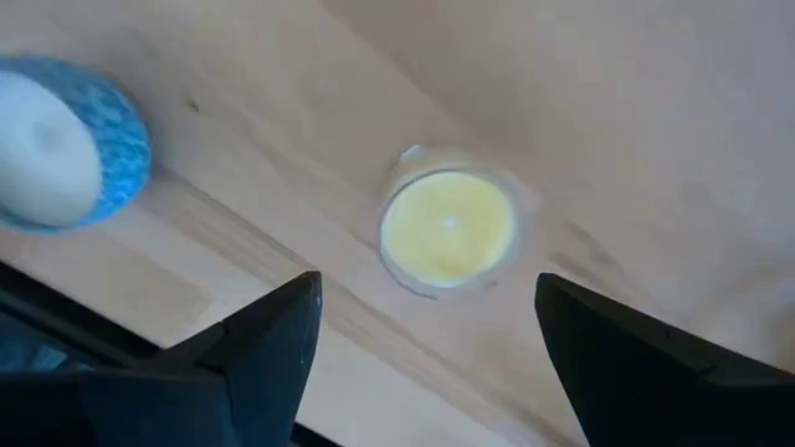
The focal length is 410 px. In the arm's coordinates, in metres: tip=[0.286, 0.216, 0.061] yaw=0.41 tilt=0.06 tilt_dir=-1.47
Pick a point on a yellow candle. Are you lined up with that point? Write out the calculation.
Yellow candle: at (449, 225)
Where the gripper would land: (427, 229)
Error right in the image ~ 0.007 m
Error up in the image ~ 0.002 m
Image right, in the arm's axes = (cos(yaw), sin(yaw)) = (cos(0.41), sin(0.41)) = (0.917, 0.399)
Image up, in the arm's axes = (-sin(yaw), cos(yaw)) = (-0.399, 0.917)
Move = error right * image right + error up * image up = 0.007 * (0.917, 0.399) + 0.002 * (-0.399, 0.917) = (0.006, 0.005) m
New position = tip + move = (0.286, 0.216) + (0.006, 0.005) = (0.292, 0.221) m
Length of the move = sqrt(0.006**2 + 0.005**2) = 0.008 m
Lined up (within 0.02 m)? 0.008 < 0.02, so yes
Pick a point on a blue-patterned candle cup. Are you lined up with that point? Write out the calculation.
Blue-patterned candle cup: at (97, 103)
Where the gripper would land: (427, 229)
Error right in the image ~ -0.112 m
Error up in the image ~ 0.042 m
Image right, in the arm's axes = (cos(yaw), sin(yaw)) = (cos(0.41), sin(0.41)) = (0.917, 0.399)
Image up, in the arm's axes = (-sin(yaw), cos(yaw)) = (-0.399, 0.917)
Move = error right * image right + error up * image up = -0.112 * (0.917, 0.399) + 0.042 * (-0.399, 0.917) = (-0.119, -0.006) m
New position = tip + move = (0.286, 0.216) + (-0.119, -0.006) = (0.167, 0.210) m
Length of the move = sqrt((-0.119)**2 + (-0.006)**2) = 0.119 m
Lined up (within 0.02 m)? 0.119 >= 0.02, so no
